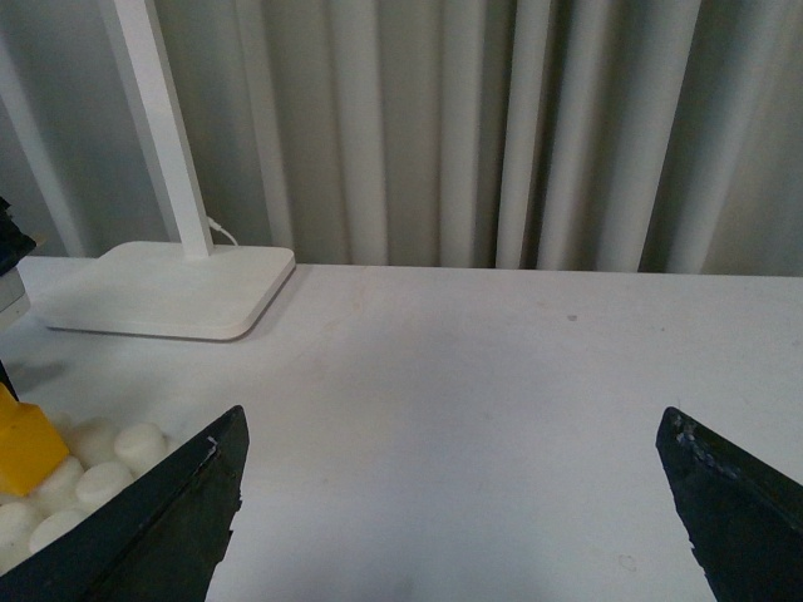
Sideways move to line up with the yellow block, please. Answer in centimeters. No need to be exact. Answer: Left 20 centimeters
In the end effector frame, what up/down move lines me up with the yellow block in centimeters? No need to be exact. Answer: Down 12 centimeters
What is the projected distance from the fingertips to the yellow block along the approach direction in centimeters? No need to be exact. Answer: 11 centimeters
